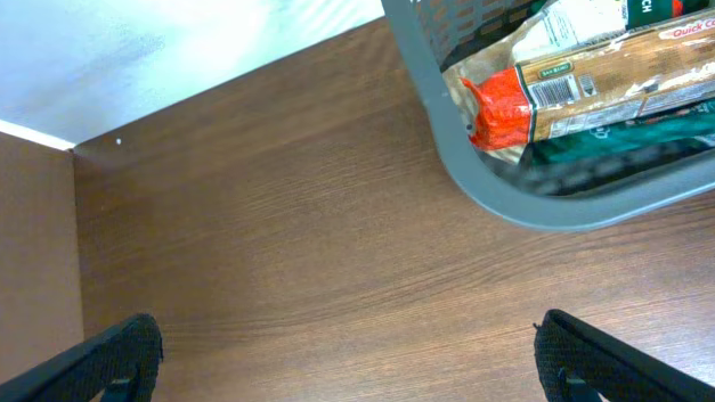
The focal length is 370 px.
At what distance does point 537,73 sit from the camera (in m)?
0.363

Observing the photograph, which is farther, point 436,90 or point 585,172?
point 585,172

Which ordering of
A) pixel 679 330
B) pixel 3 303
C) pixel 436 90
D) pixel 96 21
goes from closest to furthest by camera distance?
pixel 436 90 → pixel 679 330 → pixel 96 21 → pixel 3 303

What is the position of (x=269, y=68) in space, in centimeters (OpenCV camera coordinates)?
(-14.5, -21.8, 60.9)

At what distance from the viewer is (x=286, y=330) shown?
1.715 ft

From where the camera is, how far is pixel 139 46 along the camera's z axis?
0.511 m

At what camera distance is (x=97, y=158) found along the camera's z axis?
67.7 cm

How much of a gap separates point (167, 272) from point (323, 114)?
0.356 m

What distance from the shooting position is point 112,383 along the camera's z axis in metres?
0.076

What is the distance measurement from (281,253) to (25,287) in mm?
397

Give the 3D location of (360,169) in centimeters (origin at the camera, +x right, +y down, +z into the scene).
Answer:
(0.5, -4.6, 53.6)

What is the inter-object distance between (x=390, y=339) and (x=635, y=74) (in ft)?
1.297

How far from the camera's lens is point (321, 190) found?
546 mm

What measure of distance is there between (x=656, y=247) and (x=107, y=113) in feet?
2.713

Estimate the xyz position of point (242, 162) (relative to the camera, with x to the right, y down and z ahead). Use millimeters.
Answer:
(-184, -62, 592)

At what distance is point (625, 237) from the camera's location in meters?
0.433

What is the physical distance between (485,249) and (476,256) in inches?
0.57

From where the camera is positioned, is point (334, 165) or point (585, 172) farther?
point (334, 165)

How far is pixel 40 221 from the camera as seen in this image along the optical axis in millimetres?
609

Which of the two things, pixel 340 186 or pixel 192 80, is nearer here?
pixel 340 186

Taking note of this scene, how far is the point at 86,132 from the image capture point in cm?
66.8

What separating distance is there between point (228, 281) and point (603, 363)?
21.81 inches

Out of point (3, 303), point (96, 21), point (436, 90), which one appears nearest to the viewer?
point (436, 90)
